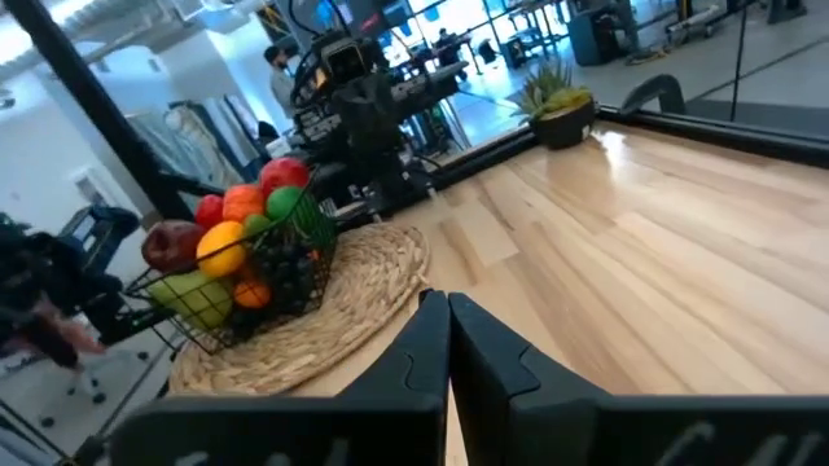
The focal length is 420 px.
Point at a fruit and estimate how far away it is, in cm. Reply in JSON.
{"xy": [223, 263], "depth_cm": 47.6}
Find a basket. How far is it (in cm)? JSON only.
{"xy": [226, 308], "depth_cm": 51.0}
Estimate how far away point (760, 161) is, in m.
0.409
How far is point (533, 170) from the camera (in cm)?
64.5
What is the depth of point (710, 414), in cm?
3.5
